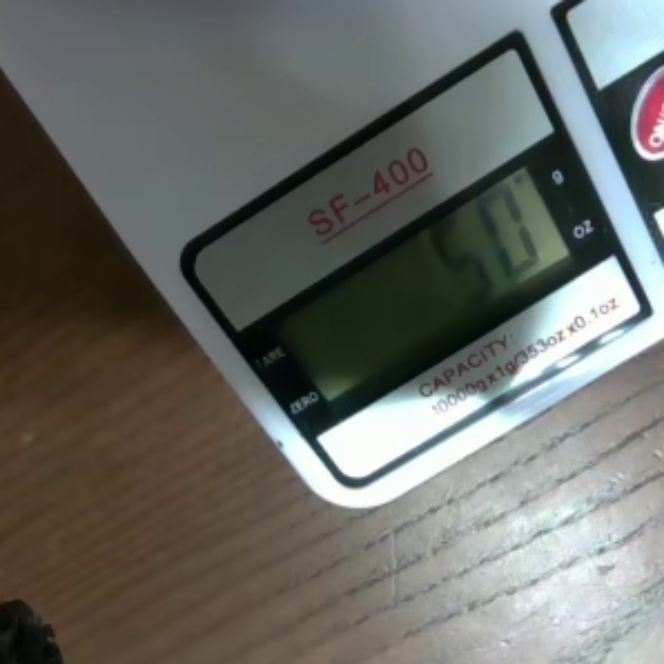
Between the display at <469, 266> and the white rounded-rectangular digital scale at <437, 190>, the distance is 1.4 centimeters.
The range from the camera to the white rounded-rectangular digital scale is 12.4 centimeters.
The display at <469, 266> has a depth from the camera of 13.0 centimeters.
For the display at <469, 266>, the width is 2.1 centimeters.
